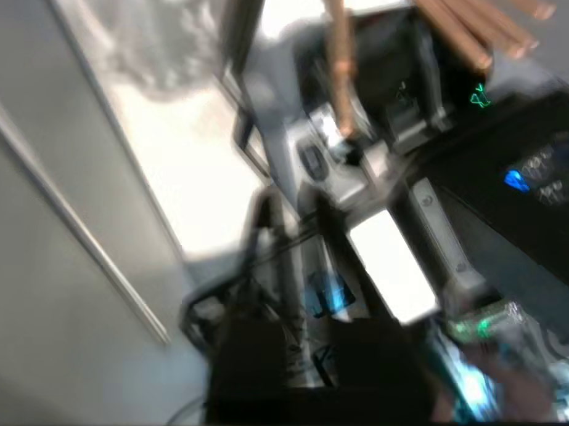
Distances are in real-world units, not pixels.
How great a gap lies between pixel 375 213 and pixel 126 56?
628 mm

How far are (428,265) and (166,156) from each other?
736 millimetres

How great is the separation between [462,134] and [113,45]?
0.66m

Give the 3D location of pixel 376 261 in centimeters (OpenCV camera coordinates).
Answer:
(9.5, 5.2, 42.6)

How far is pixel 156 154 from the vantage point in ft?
3.17

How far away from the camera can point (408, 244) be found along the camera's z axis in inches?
16.64

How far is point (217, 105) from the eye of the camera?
0.92m

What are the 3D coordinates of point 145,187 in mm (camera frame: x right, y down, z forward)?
(-343, -62, 955)

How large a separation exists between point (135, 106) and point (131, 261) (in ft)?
1.23

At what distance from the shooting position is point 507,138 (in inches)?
14.41

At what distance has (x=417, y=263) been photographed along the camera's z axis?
43.0 cm

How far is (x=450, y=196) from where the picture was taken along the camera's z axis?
0.36 m

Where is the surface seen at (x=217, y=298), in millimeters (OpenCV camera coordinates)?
(-82, 104, 474)

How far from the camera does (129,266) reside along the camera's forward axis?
65.8cm

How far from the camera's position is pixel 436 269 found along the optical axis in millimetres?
431

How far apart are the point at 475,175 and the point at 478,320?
0.615ft

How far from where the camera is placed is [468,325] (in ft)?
1.49
